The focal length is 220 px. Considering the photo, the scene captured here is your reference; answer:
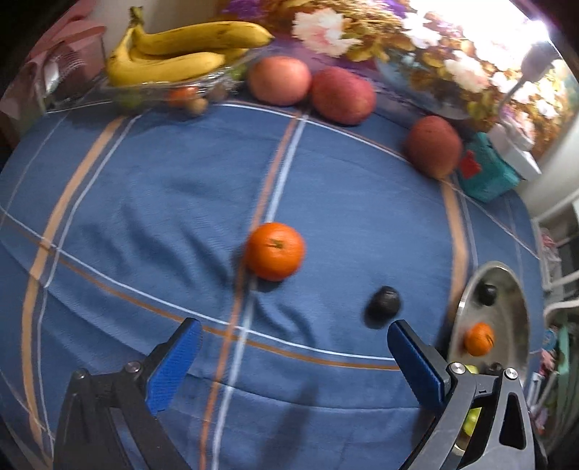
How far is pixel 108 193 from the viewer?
15.2 centimetres

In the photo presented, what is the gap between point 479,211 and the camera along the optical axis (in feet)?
0.815

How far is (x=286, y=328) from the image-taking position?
15.1cm

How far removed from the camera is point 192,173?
17.3 centimetres

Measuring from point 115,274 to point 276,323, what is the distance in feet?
0.443

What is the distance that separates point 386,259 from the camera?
183mm

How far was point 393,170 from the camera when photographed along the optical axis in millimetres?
222

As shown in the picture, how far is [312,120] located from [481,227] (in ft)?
0.903

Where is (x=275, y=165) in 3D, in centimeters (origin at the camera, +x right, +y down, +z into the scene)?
(-1.5, -8.1, 19.1)

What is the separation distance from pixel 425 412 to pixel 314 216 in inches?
8.56

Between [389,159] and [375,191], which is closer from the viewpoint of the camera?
[375,191]

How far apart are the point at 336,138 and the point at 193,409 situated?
287mm

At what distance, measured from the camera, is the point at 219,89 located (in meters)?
0.185

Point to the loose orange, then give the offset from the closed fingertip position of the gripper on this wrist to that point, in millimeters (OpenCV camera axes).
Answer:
[275,256], offset (-11, -33, 7)

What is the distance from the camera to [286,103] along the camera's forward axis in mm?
219

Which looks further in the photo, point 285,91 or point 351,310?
point 285,91

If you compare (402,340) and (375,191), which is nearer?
(402,340)

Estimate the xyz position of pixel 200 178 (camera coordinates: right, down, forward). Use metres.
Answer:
(-0.081, -0.066, 0.173)
